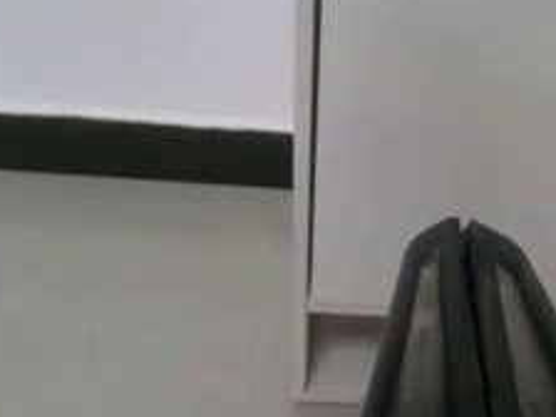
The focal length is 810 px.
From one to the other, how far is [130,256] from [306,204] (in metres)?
0.366

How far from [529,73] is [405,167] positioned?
10.3 centimetres

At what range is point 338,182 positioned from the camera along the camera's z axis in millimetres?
551

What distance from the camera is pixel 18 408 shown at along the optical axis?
0.766 m

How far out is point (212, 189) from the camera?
94.8 centimetres

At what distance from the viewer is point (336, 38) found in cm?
47.4

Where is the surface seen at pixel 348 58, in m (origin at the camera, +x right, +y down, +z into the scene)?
(0.043, -0.087, 0.483)

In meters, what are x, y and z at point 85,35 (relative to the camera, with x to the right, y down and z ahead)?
(-0.183, -0.166, 0.846)

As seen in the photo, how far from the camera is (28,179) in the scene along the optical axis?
95.6 centimetres

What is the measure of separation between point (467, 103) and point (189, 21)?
398 mm

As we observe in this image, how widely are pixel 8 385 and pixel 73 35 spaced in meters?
0.342

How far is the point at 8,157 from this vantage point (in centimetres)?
94.2

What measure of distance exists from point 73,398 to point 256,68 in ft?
1.206

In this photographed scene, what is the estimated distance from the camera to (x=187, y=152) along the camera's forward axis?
0.922 m

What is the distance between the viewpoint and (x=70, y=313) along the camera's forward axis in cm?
83.7

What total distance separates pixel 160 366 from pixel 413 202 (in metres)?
0.352

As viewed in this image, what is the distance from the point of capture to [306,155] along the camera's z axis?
534mm

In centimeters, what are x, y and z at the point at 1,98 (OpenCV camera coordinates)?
(-28.0, -11.1, 90.1)
